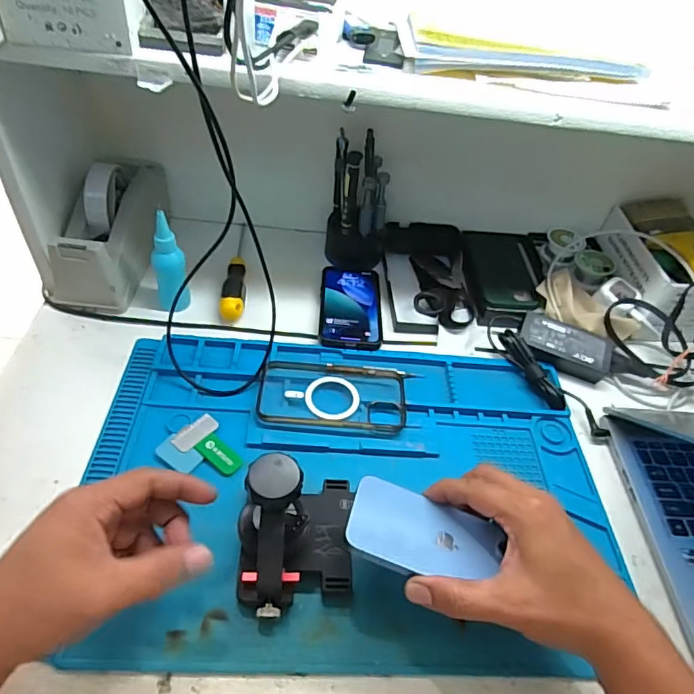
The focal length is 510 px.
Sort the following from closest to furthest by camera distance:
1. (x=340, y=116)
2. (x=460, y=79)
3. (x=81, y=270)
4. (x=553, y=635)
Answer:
(x=553, y=635)
(x=460, y=79)
(x=81, y=270)
(x=340, y=116)

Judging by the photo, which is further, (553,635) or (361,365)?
(361,365)

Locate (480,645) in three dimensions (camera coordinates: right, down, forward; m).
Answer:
(0.102, 0.228, 0.385)

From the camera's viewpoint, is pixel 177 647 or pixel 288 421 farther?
pixel 288 421

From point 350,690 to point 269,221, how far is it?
602mm

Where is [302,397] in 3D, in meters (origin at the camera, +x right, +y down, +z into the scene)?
(-0.046, 0.053, 0.528)

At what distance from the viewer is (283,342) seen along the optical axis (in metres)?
0.578

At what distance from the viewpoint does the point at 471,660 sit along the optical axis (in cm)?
38.1

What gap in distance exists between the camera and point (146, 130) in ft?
2.131

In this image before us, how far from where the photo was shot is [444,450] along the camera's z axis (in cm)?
50.9

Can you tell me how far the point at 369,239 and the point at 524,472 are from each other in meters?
0.354

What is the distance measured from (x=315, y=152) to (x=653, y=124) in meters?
0.434

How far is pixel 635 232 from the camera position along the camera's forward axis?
2.229 ft

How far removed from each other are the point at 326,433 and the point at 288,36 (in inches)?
13.93

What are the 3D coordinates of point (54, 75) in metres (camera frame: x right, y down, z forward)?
(-0.305, -0.284, 0.534)

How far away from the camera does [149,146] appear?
66.2 cm

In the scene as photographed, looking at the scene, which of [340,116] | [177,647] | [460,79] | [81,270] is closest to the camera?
[177,647]

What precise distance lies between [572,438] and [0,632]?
0.508 m

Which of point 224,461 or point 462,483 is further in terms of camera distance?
point 224,461

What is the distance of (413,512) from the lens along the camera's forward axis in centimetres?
38.8

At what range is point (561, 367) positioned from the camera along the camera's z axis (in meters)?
0.610

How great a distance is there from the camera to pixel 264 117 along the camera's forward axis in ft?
2.248

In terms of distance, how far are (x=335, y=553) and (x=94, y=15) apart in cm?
46.9
